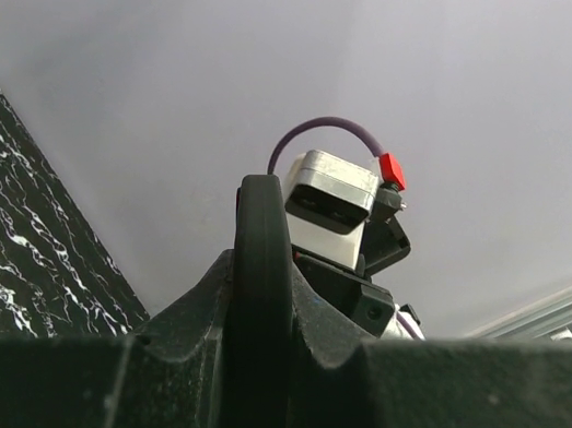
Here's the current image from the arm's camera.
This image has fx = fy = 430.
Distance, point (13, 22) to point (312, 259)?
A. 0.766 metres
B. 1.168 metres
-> A. 0.766 metres
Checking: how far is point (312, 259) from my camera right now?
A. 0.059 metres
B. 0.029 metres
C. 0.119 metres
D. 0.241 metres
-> D. 0.241 metres
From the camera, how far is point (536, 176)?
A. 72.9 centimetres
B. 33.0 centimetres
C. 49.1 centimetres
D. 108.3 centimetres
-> A. 72.9 centimetres
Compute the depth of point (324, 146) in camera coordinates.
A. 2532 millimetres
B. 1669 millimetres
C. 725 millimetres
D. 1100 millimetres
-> C. 725 millimetres
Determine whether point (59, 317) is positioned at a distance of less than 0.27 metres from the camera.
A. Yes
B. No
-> B. No
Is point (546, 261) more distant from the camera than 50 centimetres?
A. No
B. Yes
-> B. Yes
